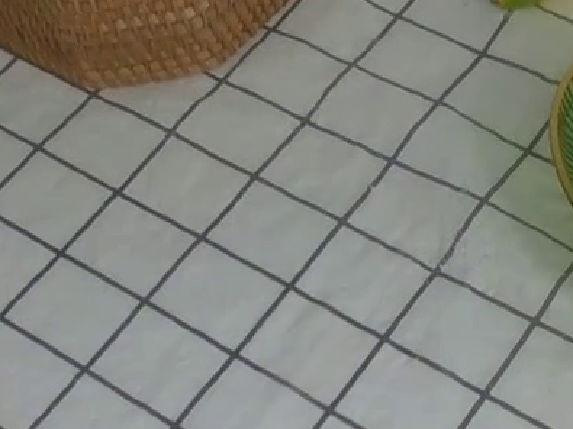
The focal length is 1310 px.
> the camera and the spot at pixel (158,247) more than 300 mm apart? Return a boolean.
true
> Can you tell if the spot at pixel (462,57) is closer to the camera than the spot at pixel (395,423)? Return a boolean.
false
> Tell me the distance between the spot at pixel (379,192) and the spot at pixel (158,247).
I'd say 100 mm.
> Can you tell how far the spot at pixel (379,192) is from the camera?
Somewhere near 584 mm.
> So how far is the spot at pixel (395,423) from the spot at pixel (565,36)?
About 223 mm.
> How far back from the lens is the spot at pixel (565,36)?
About 632 mm.
